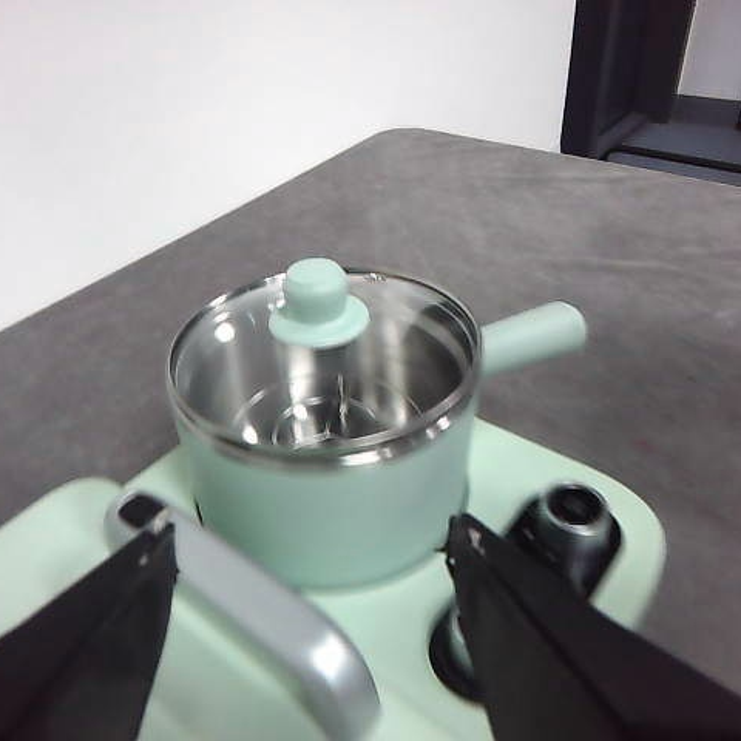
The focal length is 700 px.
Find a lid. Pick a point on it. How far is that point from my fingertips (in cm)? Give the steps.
Where the fingertips would meet: pixel (318, 539), depth ≈ 12.3 cm
Lid: pixel (323, 363), depth ≈ 35.1 cm
Ahead = object depth - fingertip depth = 35.1 - 12.3 = 22.8 cm
Right of the fingertips ≈ 0.4 cm
Down from the fingertips ≈ -3.4 cm
Straight-line distance = sqrt(ahead^2 + right^2 + down^2) = sqrt(22.8^2 + 0.4^2 + (-3.4)^2) = 23.1 cm
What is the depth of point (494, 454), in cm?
41.1
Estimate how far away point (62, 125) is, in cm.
64.7
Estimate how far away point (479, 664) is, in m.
0.105
